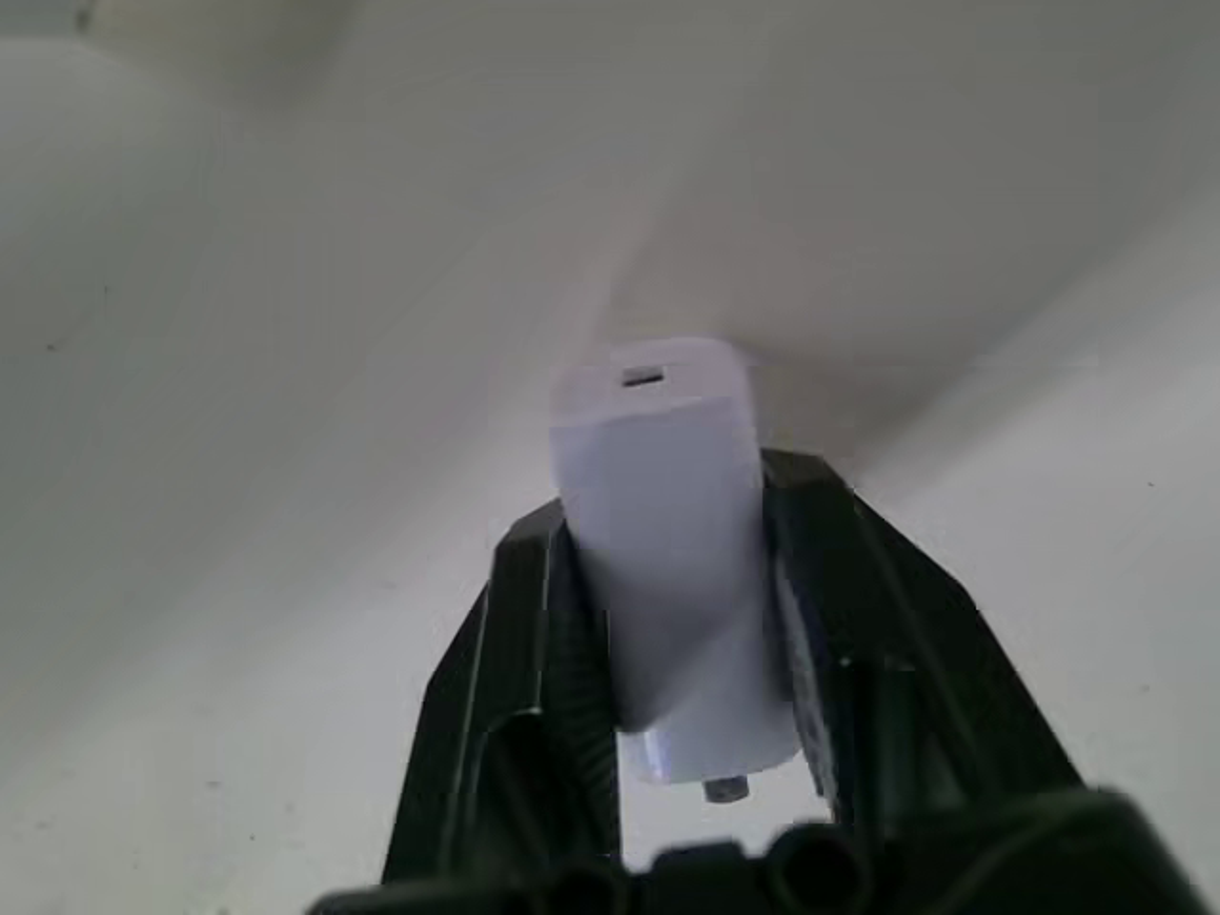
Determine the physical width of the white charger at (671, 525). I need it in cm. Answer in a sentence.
From the image, the width of the white charger at (671, 525) is estimated at 1.9 centimetres.
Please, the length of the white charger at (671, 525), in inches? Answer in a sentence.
Lengthwise, the white charger at (671, 525) comes in at around 2.0 inches.
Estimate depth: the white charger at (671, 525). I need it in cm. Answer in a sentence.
Along the camera's viewing axis, the white charger at (671, 525) is 7.8 centimetres out.
